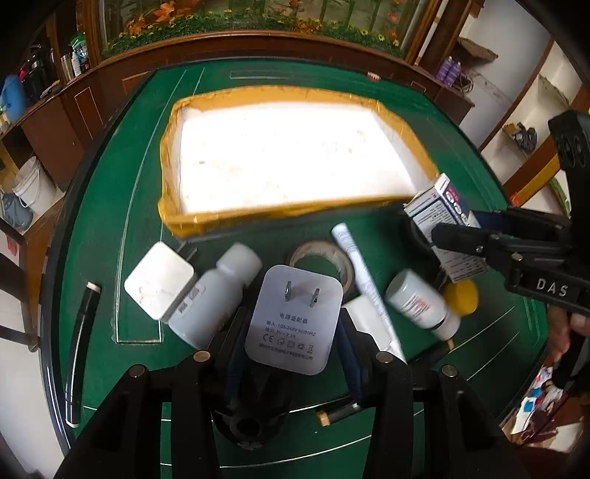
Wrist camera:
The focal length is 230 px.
1. A hand sweeping in sideways from the right side of the frame would come level with which one first, the white charger seen at (159, 280) or the white marker seen at (361, 276)?
The white marker.
2. A gripper sweeps horizontally across the image from the left edge to the right edge. Which does it pass first, the white charger seen at (159, 280) or the tape roll seen at (323, 254)?
The white charger.
